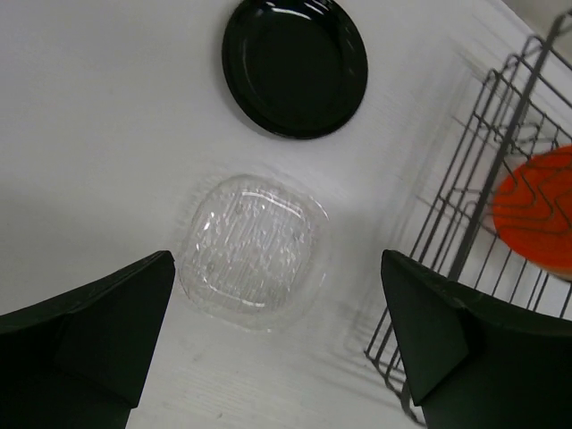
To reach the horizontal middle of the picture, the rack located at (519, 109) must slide left.
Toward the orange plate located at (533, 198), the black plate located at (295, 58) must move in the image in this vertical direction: down.
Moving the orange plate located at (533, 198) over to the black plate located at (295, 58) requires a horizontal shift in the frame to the left.
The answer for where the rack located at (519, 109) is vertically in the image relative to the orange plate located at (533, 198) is up.
